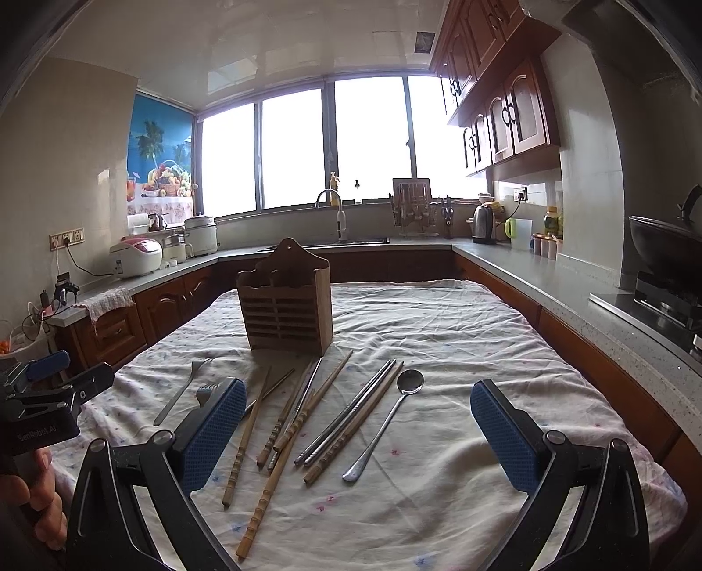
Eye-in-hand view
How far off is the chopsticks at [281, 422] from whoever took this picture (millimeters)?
~272 millimeters
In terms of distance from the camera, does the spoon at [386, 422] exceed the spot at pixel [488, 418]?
yes
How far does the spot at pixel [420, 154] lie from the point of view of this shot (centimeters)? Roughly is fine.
~192 centimeters
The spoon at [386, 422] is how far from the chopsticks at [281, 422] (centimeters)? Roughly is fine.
~12 centimeters
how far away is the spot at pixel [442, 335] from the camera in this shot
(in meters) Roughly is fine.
~0.46 meters
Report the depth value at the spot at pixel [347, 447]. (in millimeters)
~242 millimeters
